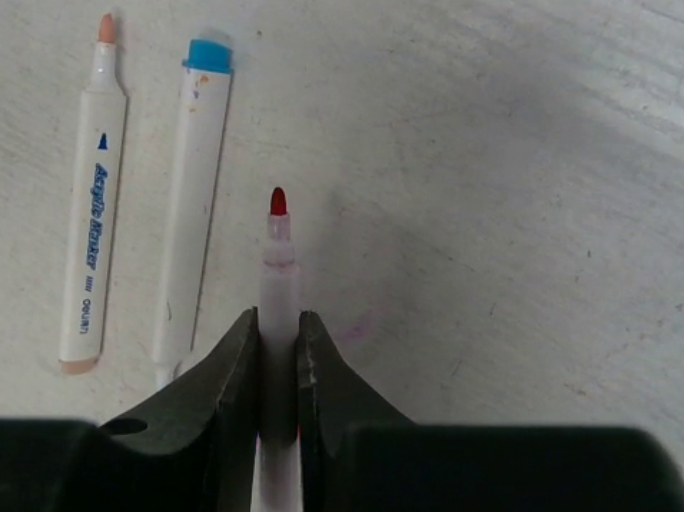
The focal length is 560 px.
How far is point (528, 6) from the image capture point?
0.13m

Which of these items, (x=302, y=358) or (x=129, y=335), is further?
(x=129, y=335)

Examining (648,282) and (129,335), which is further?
(129,335)

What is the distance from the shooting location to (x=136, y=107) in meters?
0.16

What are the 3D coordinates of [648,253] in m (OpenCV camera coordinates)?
(0.070, 0.000, 0.133)

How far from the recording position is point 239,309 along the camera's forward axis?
16.6 cm

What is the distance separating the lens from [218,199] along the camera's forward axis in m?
0.16

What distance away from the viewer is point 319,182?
0.15 m

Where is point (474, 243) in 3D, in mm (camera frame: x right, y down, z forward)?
(33, -3, 143)

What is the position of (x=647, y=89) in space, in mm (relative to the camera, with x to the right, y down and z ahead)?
(66, -36, 125)

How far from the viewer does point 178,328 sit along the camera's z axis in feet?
0.54

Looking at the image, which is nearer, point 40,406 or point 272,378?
point 272,378

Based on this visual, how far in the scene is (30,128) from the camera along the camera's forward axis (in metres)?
0.17

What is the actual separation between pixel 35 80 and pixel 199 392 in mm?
129

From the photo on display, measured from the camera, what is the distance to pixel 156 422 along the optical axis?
75 millimetres

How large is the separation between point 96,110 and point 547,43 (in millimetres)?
117

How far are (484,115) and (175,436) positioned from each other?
0.336ft

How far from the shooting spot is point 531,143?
0.438 feet

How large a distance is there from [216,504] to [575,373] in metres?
0.10

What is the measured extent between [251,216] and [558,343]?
0.287 feet

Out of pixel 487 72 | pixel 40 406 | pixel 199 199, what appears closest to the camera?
pixel 487 72

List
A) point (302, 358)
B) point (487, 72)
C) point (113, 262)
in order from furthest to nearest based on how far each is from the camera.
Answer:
point (113, 262) > point (487, 72) > point (302, 358)

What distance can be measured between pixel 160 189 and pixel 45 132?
0.144ft
